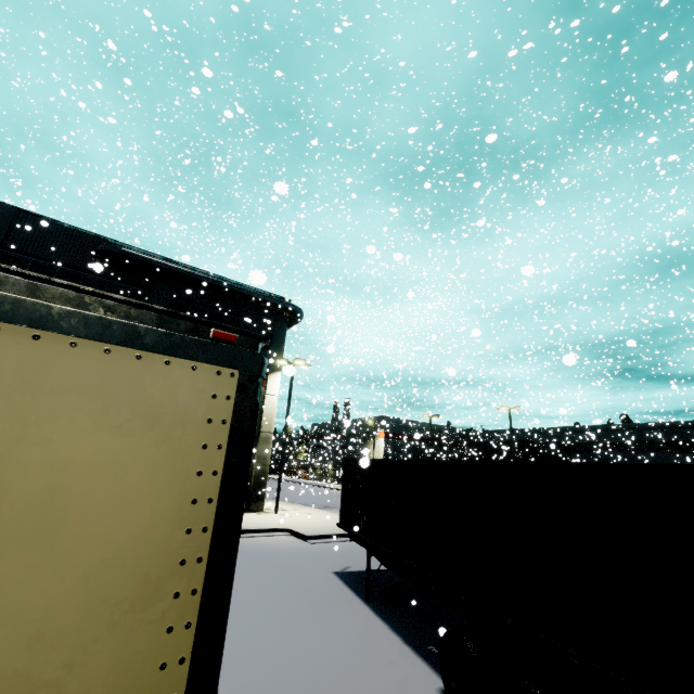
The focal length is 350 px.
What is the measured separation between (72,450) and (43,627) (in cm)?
60

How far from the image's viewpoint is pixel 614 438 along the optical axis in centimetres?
4759

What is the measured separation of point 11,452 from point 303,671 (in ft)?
22.9

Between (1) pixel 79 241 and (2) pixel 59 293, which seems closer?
(2) pixel 59 293

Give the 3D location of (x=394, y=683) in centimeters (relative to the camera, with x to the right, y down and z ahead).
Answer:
(79, 561, 579)

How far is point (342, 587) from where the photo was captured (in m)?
10.2

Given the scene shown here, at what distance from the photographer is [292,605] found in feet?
28.4

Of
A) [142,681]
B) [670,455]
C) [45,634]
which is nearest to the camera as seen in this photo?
[45,634]

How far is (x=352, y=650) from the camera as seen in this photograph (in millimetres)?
6758

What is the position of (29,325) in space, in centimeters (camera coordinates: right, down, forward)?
(-126, -8, 137)

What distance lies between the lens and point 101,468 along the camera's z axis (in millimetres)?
1409

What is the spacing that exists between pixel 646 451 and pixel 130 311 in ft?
197

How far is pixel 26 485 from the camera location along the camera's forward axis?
128 centimetres

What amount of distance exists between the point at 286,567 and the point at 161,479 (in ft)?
40.6

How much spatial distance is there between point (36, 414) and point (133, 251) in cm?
2279

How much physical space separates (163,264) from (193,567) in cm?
2277

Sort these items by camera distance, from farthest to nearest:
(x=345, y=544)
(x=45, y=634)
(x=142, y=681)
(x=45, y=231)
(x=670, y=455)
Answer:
(x=670, y=455) → (x=45, y=231) → (x=345, y=544) → (x=142, y=681) → (x=45, y=634)

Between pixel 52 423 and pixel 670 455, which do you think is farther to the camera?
pixel 670 455

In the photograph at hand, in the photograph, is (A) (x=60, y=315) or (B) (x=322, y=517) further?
(B) (x=322, y=517)

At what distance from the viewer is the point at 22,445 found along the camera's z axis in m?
1.29

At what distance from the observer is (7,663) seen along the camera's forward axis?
1.15 metres

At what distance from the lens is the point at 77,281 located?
1944 centimetres

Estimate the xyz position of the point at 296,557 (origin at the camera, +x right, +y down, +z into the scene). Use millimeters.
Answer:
(-1894, 7921, 13031)
